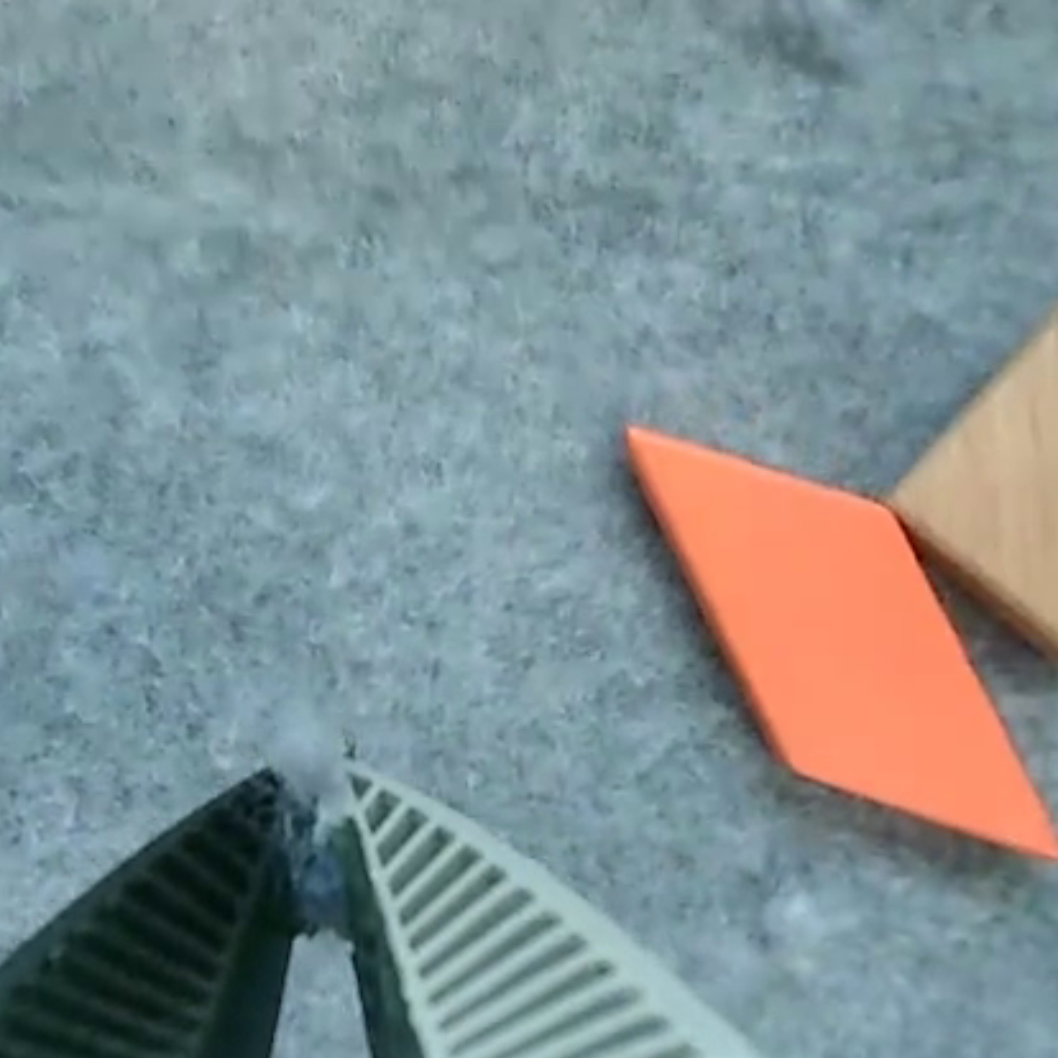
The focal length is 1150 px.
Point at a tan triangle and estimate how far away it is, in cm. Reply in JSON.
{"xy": [1000, 499], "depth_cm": 14.3}
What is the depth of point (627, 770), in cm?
15.8
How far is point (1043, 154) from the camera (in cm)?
15.1
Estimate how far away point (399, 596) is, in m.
0.163
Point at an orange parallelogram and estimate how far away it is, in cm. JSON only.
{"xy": [870, 701], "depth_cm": 14.5}
